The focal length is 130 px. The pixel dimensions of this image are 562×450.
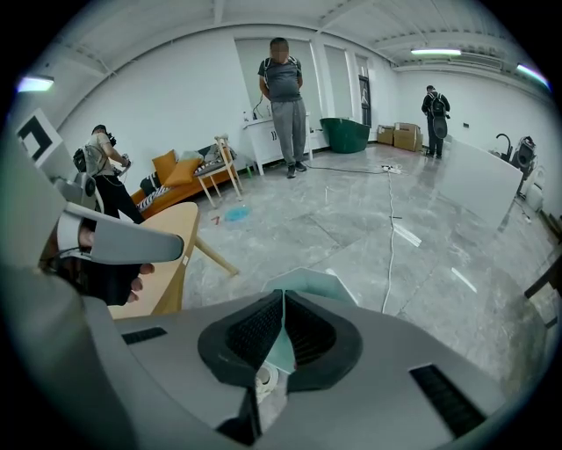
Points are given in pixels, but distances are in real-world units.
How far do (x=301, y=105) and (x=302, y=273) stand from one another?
183.2cm

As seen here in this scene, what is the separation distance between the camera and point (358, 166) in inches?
62.71

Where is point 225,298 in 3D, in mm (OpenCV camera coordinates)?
(-292, 350, 579)

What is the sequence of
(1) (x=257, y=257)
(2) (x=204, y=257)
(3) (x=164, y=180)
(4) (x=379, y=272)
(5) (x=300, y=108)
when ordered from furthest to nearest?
(3) (x=164, y=180)
(5) (x=300, y=108)
(2) (x=204, y=257)
(1) (x=257, y=257)
(4) (x=379, y=272)

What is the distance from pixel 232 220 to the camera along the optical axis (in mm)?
1106

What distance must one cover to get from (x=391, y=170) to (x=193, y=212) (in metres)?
2.01

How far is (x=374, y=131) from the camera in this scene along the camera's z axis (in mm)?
2823

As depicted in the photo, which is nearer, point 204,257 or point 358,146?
point 204,257

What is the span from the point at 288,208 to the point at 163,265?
37.47 inches

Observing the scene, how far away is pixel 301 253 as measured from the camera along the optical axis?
708mm

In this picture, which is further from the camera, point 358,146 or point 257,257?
point 358,146

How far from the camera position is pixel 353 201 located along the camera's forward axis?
981 millimetres

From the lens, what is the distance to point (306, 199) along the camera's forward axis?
1.14 meters

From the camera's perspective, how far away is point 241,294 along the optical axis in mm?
583

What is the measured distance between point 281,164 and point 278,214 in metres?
1.54

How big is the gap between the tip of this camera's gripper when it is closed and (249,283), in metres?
0.59

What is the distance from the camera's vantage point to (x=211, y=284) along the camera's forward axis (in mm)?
651

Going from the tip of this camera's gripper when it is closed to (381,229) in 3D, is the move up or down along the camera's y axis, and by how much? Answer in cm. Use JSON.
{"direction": "up", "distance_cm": 3.9}

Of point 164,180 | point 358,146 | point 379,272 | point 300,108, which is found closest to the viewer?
point 379,272

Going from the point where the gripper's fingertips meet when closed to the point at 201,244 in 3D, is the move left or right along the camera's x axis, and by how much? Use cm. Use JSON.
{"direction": "left", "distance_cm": 31.6}

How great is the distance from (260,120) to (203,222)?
1502mm

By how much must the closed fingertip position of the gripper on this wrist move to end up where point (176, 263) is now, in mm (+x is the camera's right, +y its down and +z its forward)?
(-165, 4, 67)

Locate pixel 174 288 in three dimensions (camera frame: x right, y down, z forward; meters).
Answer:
(-0.162, 0.090, 0.152)

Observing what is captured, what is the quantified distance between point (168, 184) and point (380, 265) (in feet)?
6.95

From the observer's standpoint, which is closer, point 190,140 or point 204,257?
point 204,257

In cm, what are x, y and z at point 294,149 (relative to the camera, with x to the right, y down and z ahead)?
(13.8, -104.9, 163.5)

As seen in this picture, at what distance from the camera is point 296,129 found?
1.42 metres
